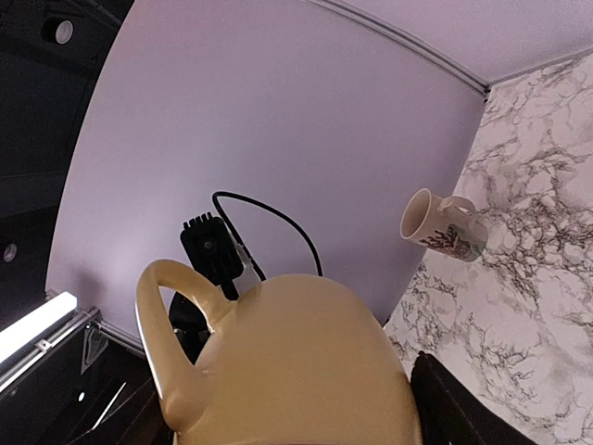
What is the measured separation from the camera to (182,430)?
0.208 ft

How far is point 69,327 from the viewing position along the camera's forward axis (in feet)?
2.175

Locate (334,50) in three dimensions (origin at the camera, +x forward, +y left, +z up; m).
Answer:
(0.685, -0.110, 0.405)

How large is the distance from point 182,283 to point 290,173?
0.633 metres

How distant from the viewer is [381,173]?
72.5 cm

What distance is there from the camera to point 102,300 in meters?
0.779

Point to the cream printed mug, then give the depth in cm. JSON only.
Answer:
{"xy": [443, 225], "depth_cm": 46.3}

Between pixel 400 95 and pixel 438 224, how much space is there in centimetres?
38.9

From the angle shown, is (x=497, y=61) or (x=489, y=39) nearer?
(x=489, y=39)

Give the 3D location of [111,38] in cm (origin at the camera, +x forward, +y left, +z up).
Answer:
(213.4, 151.4, 155.3)

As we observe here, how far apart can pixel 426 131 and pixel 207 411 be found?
0.782 meters

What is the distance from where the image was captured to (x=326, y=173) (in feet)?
2.383

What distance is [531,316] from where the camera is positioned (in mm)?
319

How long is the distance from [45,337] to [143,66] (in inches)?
27.98

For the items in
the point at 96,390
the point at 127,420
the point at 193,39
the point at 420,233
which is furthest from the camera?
the point at 96,390

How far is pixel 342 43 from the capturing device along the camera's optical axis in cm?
68.2

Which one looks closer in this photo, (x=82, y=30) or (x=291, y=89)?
(x=291, y=89)

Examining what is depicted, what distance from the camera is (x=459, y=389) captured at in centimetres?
6.8
